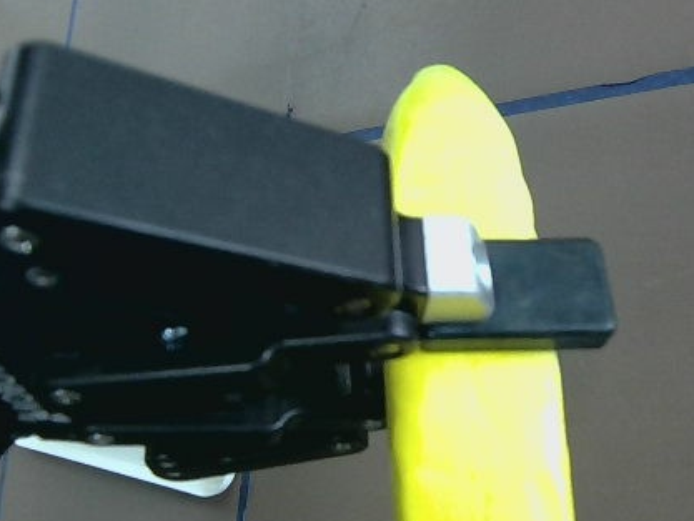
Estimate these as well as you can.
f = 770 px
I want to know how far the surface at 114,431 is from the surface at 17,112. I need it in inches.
2.5 inches
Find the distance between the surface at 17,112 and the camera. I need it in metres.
0.093 metres
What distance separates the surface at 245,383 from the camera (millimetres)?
122 millimetres
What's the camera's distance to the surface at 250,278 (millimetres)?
100 millimetres
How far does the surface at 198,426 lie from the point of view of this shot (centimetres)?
13.3 centimetres
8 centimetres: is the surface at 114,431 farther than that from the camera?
yes
